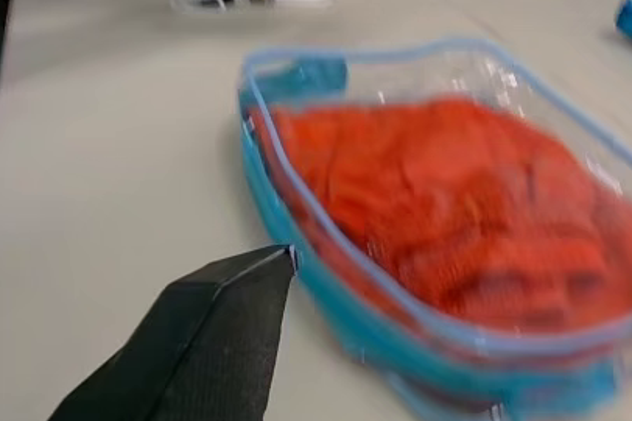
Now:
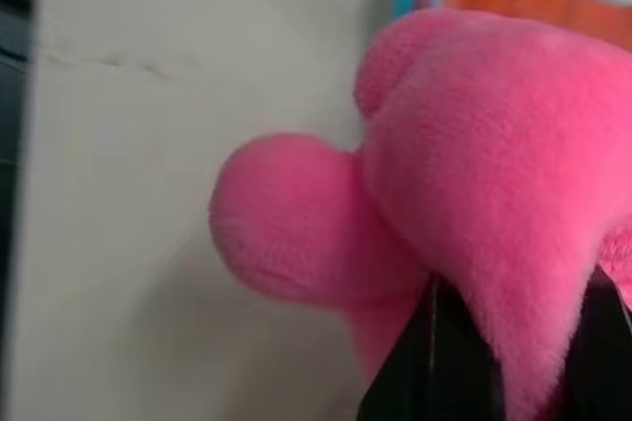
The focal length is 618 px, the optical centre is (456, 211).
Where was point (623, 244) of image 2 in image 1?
moved
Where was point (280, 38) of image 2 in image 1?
hidden
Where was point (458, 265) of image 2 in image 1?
moved
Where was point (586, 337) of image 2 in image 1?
on the gripper
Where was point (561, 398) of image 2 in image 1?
on the gripper
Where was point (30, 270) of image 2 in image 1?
out of view
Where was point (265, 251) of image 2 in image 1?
out of view
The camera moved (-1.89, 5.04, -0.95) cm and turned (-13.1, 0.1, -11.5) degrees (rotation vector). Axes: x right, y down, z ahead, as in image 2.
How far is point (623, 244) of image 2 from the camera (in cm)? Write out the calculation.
Same point in image 1: it moved, so can't triangulate
Estimated depth ≈ 8.5 cm
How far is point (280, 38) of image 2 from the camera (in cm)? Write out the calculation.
Same point in image 1: hidden, so can't triangulate
Estimated depth ≈ 23.8 cm
